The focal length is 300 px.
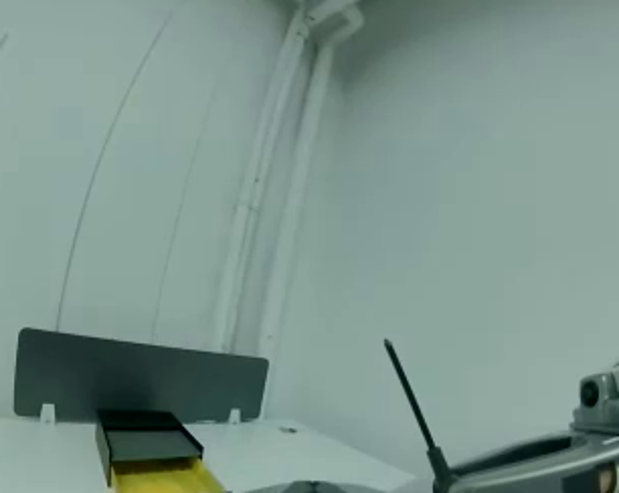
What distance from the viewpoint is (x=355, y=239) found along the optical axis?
136.7cm

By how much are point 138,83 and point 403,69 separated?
126.8 centimetres

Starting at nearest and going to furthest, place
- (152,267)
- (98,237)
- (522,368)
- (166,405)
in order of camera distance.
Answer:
(522,368) → (166,405) → (98,237) → (152,267)

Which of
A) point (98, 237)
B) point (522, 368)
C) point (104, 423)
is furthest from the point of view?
point (98, 237)

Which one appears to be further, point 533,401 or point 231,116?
point 231,116

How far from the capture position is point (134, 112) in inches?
39.22

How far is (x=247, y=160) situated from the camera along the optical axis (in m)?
1.289

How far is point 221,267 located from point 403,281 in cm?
69.1

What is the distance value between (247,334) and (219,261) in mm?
310

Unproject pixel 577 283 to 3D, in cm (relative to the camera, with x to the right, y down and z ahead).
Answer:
(76.1, 6.1, 71.0)

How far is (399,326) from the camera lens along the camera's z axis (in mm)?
1058

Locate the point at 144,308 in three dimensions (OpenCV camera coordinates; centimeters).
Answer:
(-54.9, 18.3, 93.0)

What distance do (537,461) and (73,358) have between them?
94.9cm

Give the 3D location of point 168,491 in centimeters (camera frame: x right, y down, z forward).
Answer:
(-28.3, 46.1, 43.3)

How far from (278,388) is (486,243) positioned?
39.72 inches

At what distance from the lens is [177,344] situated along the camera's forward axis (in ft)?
3.223

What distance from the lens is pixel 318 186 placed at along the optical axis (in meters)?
1.578

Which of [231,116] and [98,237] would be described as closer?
[98,237]

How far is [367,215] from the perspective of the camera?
4.507 feet

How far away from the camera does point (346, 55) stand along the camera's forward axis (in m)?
1.942

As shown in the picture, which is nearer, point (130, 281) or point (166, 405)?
point (166, 405)

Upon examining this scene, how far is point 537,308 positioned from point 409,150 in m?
0.854

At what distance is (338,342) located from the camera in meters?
1.216
